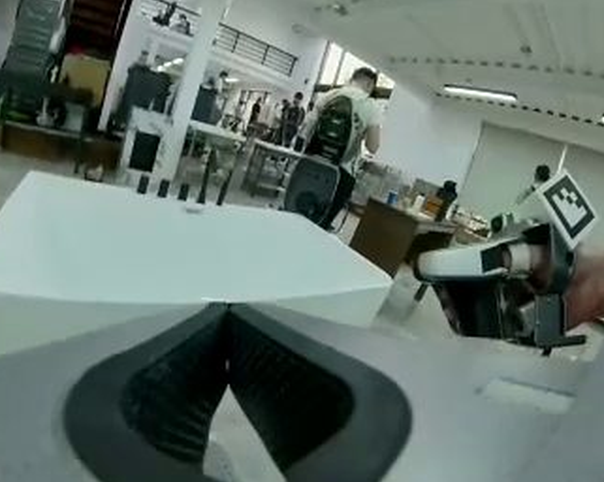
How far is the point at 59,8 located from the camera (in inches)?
63.66

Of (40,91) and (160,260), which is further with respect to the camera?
(40,91)

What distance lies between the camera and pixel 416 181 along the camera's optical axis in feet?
19.94

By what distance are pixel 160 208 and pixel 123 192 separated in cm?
18.2

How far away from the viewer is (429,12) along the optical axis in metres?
2.56

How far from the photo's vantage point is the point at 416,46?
358.4cm

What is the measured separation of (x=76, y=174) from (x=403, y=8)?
12.681 feet

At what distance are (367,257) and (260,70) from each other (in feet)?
10.66

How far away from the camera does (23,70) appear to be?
171.0cm

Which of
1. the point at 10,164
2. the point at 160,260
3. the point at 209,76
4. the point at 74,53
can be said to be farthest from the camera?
the point at 209,76

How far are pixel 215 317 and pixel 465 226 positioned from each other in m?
6.16

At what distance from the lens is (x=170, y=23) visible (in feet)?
9.25

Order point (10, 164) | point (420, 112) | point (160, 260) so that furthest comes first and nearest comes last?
point (420, 112), point (10, 164), point (160, 260)

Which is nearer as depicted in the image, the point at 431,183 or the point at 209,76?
the point at 209,76

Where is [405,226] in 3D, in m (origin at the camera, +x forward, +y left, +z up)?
(2.056, -0.726, 0.081)

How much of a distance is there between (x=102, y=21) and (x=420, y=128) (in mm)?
6207

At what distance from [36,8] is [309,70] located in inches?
156.45

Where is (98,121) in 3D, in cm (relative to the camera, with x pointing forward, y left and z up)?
(252.5, 233.0, 132.0)

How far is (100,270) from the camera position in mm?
600

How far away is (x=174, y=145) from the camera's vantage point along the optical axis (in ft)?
9.71

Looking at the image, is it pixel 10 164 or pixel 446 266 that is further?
pixel 10 164

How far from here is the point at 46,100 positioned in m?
1.84

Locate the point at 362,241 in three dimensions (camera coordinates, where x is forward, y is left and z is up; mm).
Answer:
(2339, -474, -14)
